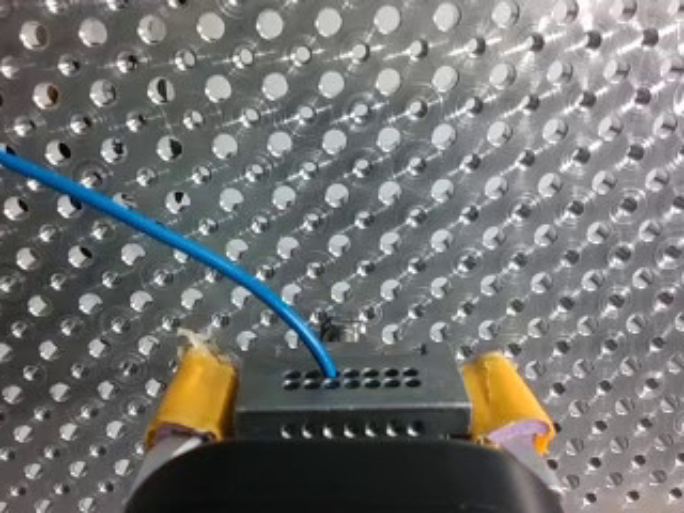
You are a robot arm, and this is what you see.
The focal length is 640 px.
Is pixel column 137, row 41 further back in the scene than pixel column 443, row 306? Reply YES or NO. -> NO.
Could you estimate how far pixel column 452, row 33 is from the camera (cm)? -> Along the camera's viewing axis, pixel column 452, row 33 is 22.4 cm out.
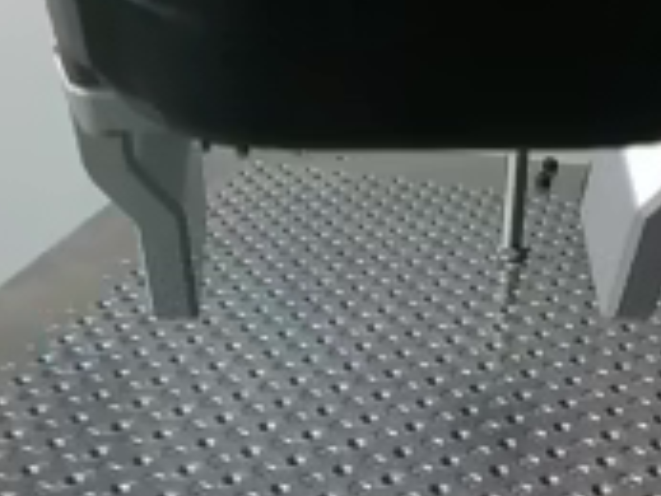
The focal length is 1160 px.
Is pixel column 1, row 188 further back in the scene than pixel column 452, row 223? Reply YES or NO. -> YES.
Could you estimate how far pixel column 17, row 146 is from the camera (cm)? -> Along the camera's viewing axis, pixel column 17, row 146 is 149.8 cm out.
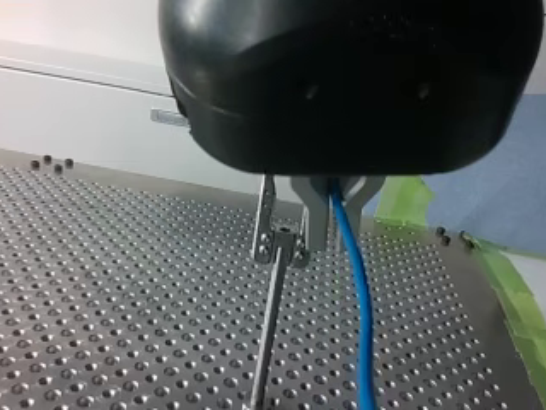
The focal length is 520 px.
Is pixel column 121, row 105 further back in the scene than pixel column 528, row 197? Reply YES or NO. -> YES.
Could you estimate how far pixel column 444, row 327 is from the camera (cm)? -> Along the camera's viewing axis, pixel column 444, row 327 is 44.7 cm out.
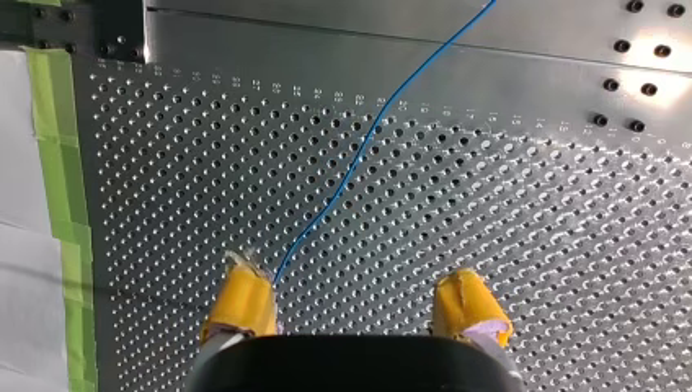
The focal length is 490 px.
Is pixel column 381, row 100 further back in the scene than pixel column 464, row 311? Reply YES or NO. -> YES.
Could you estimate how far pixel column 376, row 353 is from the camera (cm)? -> Along the camera's viewing axis, pixel column 376, row 353 is 8.1 cm out.
